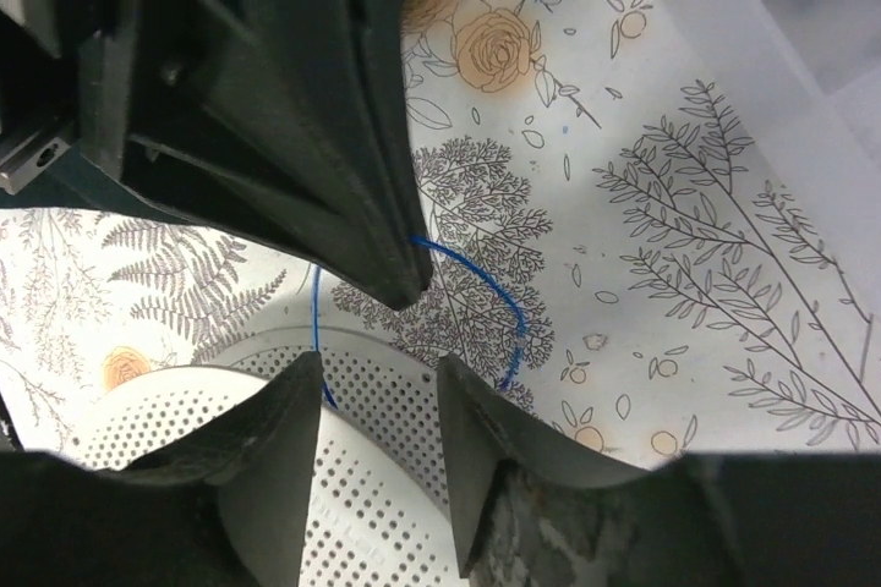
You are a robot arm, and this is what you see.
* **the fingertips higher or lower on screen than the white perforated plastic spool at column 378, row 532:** higher
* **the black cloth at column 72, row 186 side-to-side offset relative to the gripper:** 141 mm left
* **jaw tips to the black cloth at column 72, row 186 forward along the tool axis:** 113 mm
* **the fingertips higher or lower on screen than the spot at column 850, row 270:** lower
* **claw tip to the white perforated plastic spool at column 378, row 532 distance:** 49 mm
